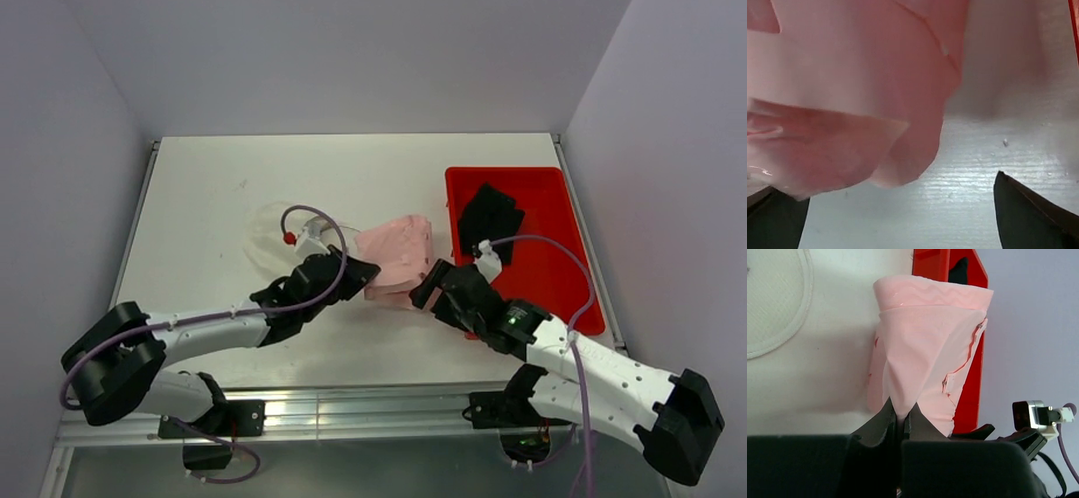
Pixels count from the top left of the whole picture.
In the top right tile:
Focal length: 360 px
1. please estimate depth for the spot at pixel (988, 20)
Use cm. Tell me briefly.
Depth: 20.9 cm.
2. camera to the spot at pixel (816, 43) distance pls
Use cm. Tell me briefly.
Approximately 11.3 cm.
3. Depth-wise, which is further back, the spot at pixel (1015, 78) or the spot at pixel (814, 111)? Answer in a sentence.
The farther one is the spot at pixel (1015, 78).
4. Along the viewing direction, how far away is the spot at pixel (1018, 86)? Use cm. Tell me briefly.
20.5 cm from the camera.
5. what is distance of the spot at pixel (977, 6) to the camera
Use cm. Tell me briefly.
21.1 cm.
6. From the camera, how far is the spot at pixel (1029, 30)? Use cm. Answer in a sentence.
It's roughly 19.7 cm from the lens.
